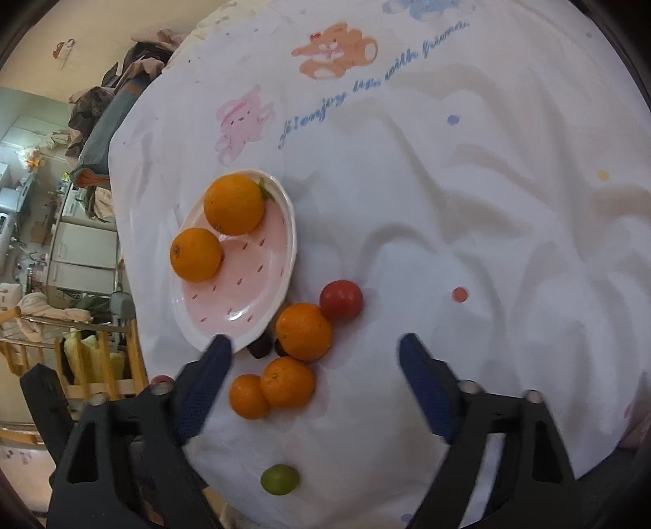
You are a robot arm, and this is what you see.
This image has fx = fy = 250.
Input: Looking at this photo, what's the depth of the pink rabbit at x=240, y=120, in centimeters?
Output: 29.9 centimeters.
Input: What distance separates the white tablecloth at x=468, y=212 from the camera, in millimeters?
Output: 140 millimeters.
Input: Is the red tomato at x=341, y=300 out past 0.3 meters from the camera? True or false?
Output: False.
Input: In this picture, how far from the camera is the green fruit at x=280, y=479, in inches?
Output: 6.1 inches.
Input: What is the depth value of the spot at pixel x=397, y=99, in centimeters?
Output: 17.6 centimeters.
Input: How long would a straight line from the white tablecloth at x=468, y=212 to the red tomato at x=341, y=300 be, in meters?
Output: 0.105 meters.
